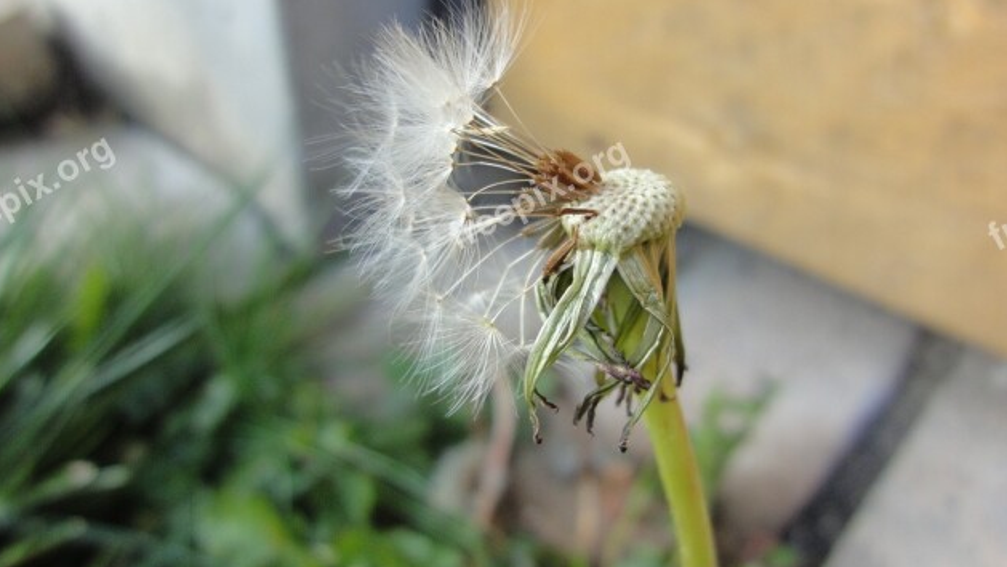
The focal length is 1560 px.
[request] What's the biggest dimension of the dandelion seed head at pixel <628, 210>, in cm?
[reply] 1.2
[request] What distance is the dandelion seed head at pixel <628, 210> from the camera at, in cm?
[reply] 15.3
